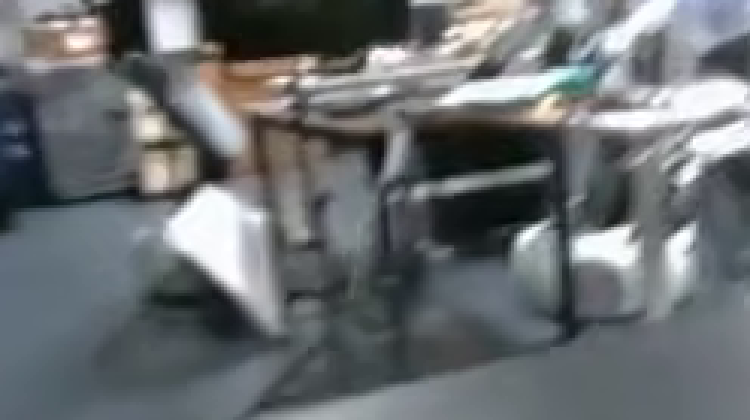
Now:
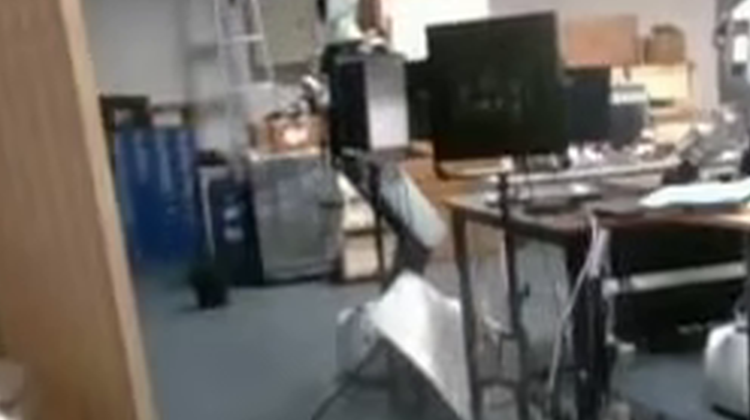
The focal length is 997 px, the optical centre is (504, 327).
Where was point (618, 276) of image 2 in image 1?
[430, 180]
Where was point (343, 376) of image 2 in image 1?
[144, 296]
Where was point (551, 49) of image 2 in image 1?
out of view
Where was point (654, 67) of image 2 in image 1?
out of view
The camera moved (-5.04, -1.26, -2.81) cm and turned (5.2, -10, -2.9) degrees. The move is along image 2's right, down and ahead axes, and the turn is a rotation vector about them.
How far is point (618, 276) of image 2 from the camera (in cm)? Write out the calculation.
In image 1: (430, 180)
Lens distortion: small
Corrected for the turn = (430, 180) rotated by (-5.2, 10, 2.9) degrees = (610, 272)
Parallax in x = 610 - 618 = -8 px, too small to triangulate
Depth by eye ≈ 425.8 cm
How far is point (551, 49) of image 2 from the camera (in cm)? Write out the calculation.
In image 1: out of view, so can't triangulate
Depth by eye ≈ 223.4 cm
